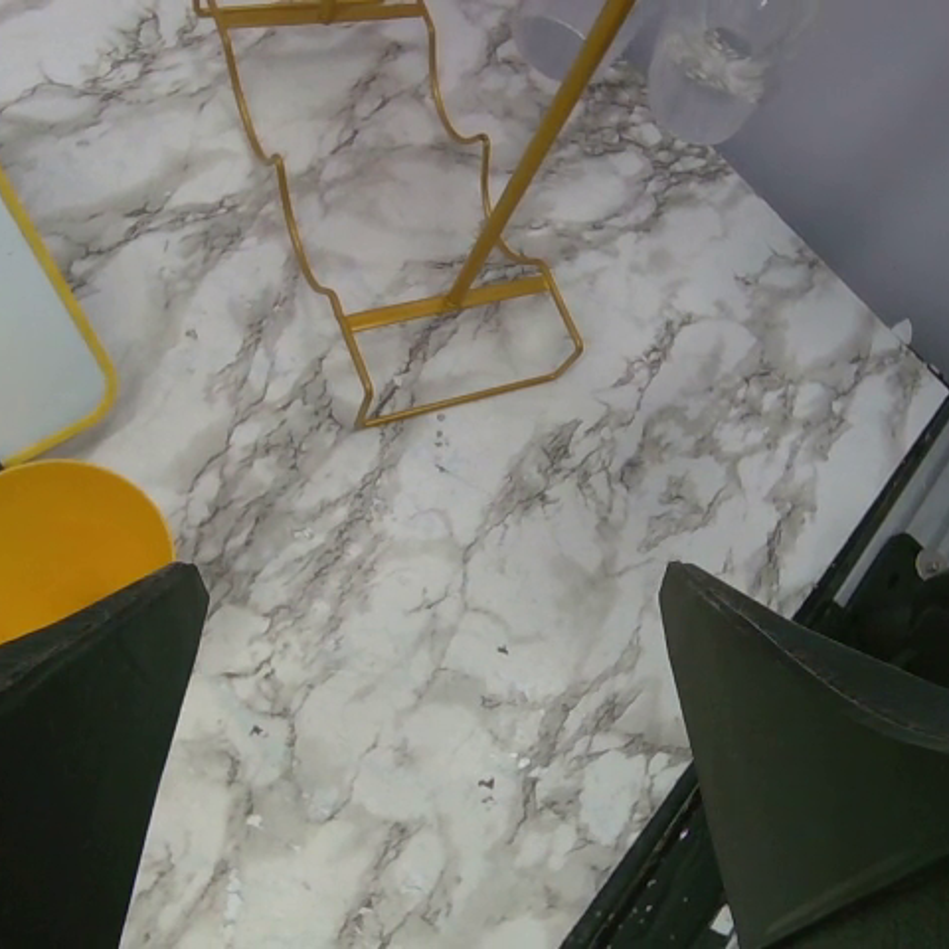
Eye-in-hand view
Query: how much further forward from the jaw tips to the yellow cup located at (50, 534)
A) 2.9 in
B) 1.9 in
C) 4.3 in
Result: C
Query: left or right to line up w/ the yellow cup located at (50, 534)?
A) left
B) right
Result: A
